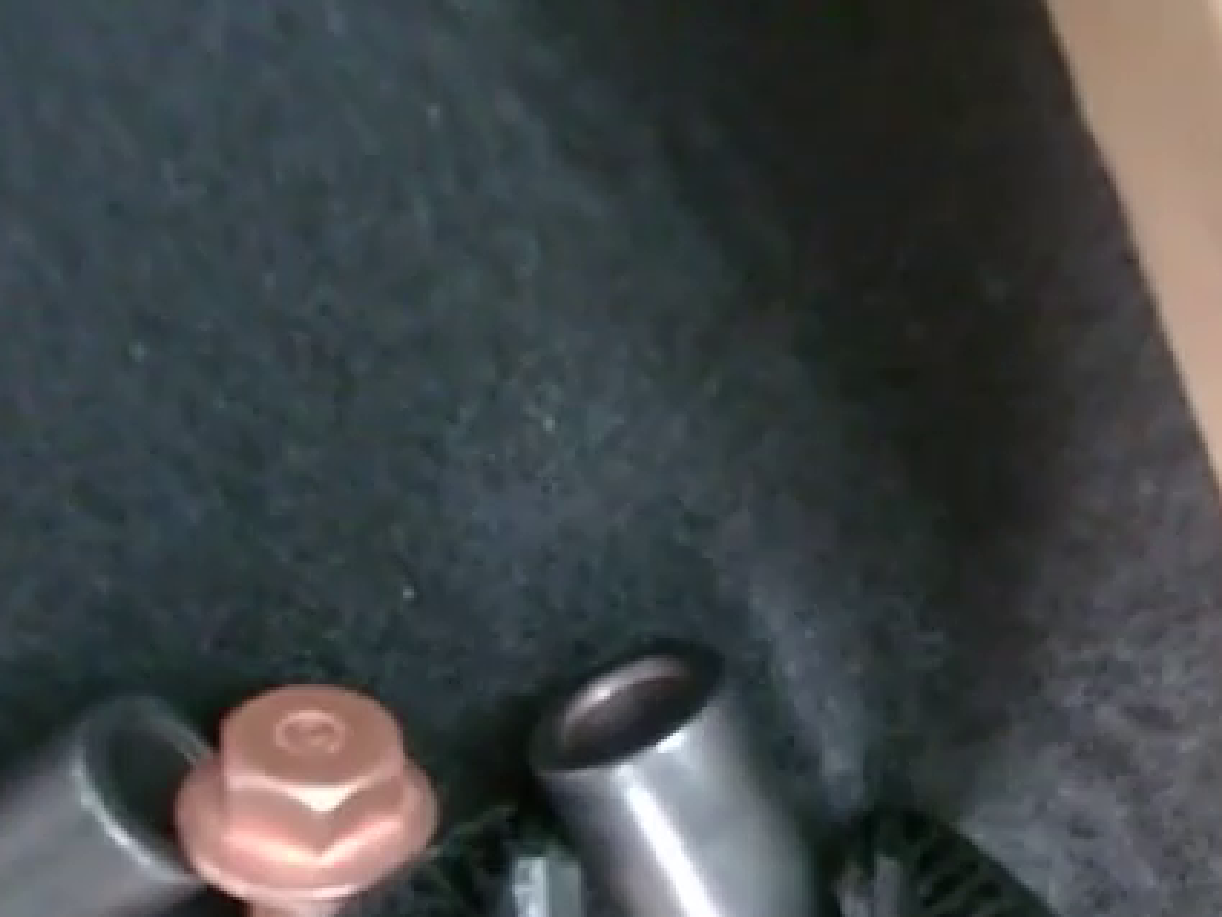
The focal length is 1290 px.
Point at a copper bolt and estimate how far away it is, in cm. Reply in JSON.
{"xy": [306, 809], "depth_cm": 11.2}
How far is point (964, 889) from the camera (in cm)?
10.7
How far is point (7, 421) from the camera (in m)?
0.104
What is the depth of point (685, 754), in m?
0.105
